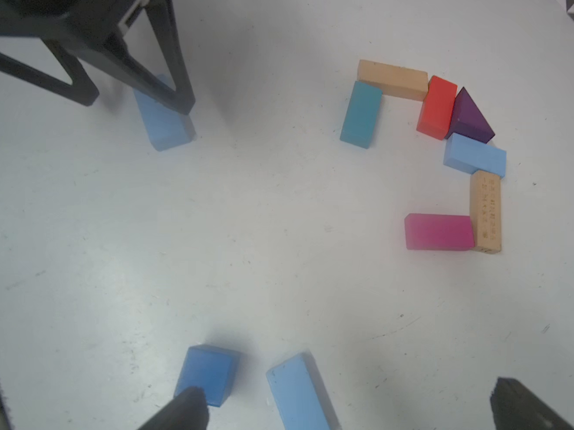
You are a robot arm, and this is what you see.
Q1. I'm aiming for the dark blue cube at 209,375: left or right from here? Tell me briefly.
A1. Left, that's it.

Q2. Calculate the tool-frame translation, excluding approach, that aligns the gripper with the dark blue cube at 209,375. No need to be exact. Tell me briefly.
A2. Shift 7 cm to the left and 8 cm down.

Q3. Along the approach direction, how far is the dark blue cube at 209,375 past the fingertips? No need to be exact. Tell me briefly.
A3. Approximately 7 cm.

